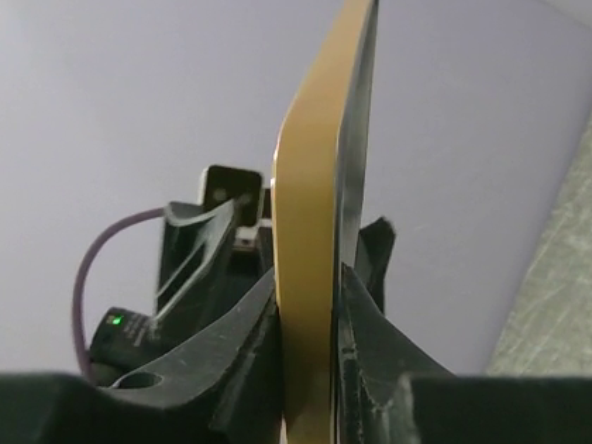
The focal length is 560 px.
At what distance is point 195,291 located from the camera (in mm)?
258

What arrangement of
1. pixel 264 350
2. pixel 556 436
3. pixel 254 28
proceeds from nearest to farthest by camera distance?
pixel 556 436 → pixel 264 350 → pixel 254 28

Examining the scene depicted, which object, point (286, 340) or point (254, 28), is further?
point (254, 28)

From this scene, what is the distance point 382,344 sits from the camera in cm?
9.1

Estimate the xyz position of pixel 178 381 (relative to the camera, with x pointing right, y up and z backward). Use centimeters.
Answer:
(-1.6, -2.1, -7.5)

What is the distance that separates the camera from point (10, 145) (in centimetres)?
77.6

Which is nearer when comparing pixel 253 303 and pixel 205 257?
pixel 253 303

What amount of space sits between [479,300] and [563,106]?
1.031 feet

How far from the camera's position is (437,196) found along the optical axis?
79.9 centimetres

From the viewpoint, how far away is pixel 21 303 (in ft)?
2.61

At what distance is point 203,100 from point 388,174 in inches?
11.04

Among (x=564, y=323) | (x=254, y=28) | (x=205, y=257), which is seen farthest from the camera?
(x=254, y=28)

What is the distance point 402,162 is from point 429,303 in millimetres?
212

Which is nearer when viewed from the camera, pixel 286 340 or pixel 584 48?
pixel 286 340

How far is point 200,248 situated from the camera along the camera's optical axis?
11.63 inches

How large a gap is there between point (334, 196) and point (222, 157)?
0.70 m

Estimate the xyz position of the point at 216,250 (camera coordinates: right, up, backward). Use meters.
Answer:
(-0.035, -0.012, -0.249)

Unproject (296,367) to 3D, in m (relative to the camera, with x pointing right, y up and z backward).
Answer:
(0.000, -0.030, -0.117)

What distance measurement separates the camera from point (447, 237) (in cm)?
80.5

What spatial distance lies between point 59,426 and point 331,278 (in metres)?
0.08

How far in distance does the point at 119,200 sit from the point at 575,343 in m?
0.61

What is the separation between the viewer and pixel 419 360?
8.5 cm

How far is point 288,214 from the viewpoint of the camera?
4.02 inches
